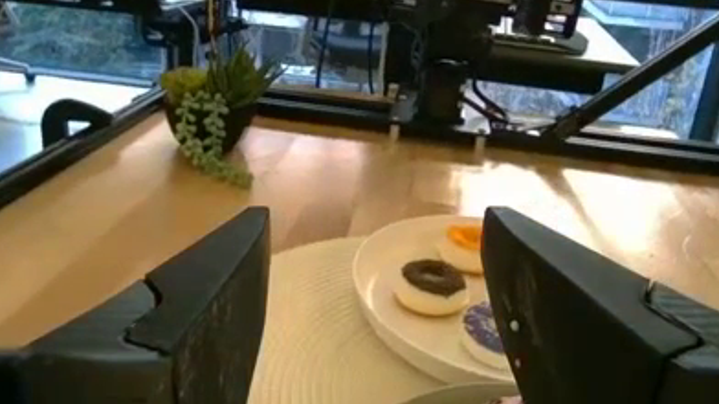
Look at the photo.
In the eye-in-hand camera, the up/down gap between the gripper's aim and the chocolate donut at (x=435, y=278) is 18 cm down.
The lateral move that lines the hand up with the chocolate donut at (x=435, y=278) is 6 cm right.
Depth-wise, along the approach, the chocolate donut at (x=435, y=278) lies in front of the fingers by 26 cm.
